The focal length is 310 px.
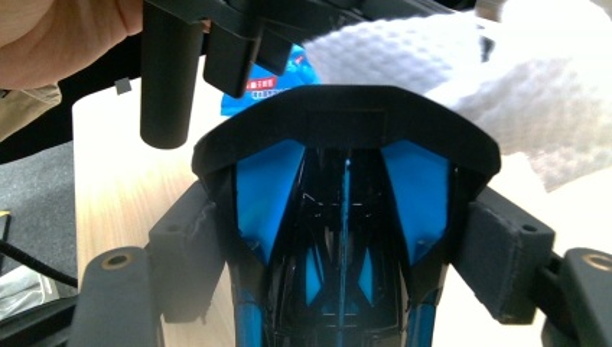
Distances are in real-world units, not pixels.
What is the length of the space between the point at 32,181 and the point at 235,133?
6.051 feet

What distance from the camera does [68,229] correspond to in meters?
1.196

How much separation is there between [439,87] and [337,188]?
4.0cm

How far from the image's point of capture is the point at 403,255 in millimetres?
78

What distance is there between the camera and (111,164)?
13.32 inches

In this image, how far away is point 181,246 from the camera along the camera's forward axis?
6.3 centimetres

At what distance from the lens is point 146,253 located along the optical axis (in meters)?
0.063

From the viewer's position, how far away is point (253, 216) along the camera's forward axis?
0.246 feet

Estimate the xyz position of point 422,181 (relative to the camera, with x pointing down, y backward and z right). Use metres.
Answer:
(0.002, -0.073, 0.027)

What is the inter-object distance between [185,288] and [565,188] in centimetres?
29.1

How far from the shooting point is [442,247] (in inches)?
3.02

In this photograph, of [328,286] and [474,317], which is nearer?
[328,286]

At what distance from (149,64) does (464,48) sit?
0.404 feet

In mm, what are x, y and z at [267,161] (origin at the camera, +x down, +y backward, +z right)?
(-3, -72, -9)

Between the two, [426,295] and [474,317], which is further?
[474,317]

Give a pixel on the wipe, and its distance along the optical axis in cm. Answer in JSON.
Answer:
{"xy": [464, 65], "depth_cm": 8.3}

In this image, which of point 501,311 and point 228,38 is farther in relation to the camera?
point 228,38

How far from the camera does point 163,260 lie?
2.53 inches
